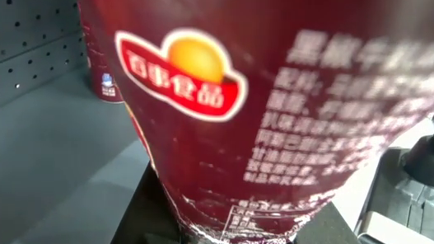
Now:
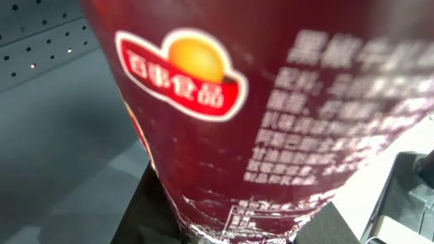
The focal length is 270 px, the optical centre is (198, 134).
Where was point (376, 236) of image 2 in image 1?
[366, 232]
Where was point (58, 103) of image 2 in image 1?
[42, 121]
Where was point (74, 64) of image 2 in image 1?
[57, 82]
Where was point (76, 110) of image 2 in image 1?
[60, 127]
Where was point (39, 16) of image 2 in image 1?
[18, 39]
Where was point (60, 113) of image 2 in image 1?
[44, 131]
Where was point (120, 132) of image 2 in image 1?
[105, 146]
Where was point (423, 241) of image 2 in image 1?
[411, 234]
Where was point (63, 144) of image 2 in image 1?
[47, 161]
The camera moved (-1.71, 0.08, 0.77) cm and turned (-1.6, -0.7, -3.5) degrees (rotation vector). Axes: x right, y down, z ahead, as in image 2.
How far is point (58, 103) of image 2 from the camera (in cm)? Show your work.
In image 1: (42, 121)
Lens distortion: small
Without the rotation = (42, 121) rotated by (1.6, 0.7, 3.5) degrees = (47, 104)
Shift in x = 47 − 58 = -11 px
Pixels from centre = 47 − 198 = -151 px
Depth = (focal length × move right − pixels from centre × move ahead) ÷ shift = (270 × (-1.71) − (-151) × 0.77) ÷ (-11) = (-461.7 − (-116.27)) ÷ (-11) = -345.43 ÷ (-11) = 31.4 cm
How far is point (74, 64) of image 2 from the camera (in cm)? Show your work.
In image 1: (57, 82)
Lens distortion: small
Without the rotation = (57, 82) rotated by (1.6, 0.7, 3.5) degrees = (64, 66)
Shift in x = 64 − 74 = -10 px
Pixels from centre = 64 − 198 = -134 px
Depth = (focal length × move right − pixels from centre × move ahead) ÷ shift = (270 × (-1.71) − (-134) × 0.77) ÷ (-10) = (-461.7 − (-103.18)) ÷ (-10) = -358.52 ÷ (-10) = 35.9 cm
